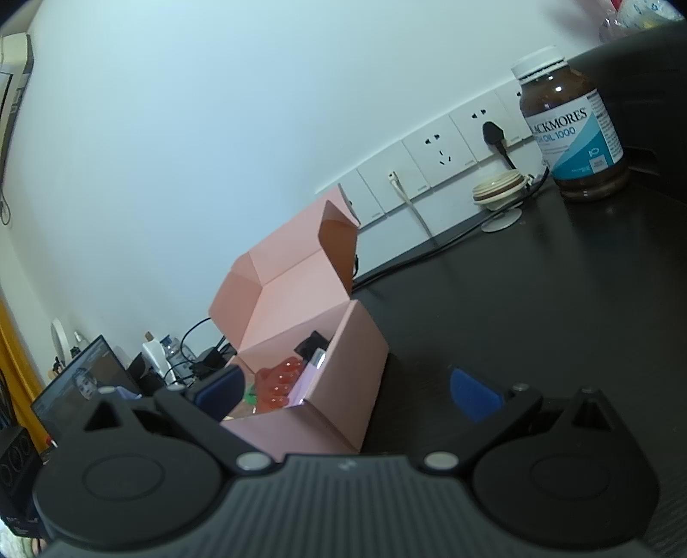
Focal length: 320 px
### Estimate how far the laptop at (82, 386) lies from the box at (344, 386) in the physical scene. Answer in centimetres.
Straight line: 80.8 cm.

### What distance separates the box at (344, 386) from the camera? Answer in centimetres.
I'd estimate 20.3 cm.

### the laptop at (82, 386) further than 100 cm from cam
No

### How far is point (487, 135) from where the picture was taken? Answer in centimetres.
That's 39.8 cm.

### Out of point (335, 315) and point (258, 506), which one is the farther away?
Point (335, 315) is the farther one.

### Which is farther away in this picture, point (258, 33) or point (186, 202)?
Point (186, 202) is the more distant one.

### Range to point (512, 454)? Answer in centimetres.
It's about 5.6 cm away.

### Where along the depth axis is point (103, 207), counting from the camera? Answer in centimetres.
The depth is 66.3 cm.

